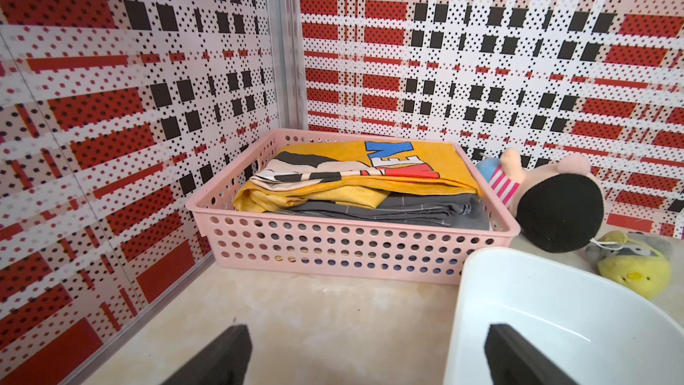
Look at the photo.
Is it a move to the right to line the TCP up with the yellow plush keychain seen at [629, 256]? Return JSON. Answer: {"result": true}
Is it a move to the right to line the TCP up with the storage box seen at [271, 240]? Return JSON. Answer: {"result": false}
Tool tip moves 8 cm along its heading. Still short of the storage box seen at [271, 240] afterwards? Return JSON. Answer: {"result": true}
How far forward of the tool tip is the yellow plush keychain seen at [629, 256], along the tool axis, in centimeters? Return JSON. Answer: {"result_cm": 16.8}
